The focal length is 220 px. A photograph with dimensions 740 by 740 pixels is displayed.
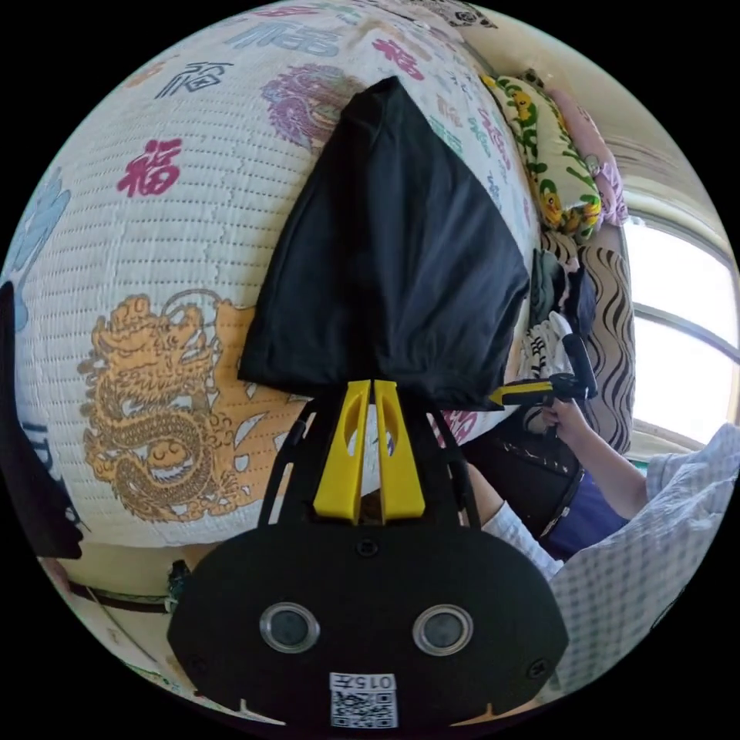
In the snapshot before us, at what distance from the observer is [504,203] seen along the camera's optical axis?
16.52 inches

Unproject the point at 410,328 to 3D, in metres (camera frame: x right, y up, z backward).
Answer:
(0.044, 0.059, -0.256)

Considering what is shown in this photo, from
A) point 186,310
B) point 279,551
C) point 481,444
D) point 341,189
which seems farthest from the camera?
point 481,444

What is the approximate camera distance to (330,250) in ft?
0.56

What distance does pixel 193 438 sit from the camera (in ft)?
0.45

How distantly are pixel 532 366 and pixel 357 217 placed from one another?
2.770ft

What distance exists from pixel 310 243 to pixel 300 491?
179 mm

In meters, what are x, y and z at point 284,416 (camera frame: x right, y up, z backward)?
(-0.083, -0.036, -0.191)

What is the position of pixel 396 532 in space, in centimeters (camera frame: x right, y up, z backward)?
(0.6, -4.1, -5.0)

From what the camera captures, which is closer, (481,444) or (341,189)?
(341,189)

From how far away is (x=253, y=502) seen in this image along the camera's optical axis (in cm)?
17.9

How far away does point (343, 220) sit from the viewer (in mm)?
164

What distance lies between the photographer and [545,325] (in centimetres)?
67.8

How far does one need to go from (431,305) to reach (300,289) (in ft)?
0.55

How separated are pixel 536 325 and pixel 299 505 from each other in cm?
98.4

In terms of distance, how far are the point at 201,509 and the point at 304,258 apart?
0.24 m

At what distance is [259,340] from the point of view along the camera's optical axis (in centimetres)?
15.7

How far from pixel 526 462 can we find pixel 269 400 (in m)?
1.08

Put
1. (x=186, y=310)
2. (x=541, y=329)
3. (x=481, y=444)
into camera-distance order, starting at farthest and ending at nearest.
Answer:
(x=481, y=444)
(x=541, y=329)
(x=186, y=310)

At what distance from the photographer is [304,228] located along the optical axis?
14.8cm

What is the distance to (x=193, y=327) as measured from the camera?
12.4cm

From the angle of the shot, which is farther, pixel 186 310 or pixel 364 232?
pixel 364 232
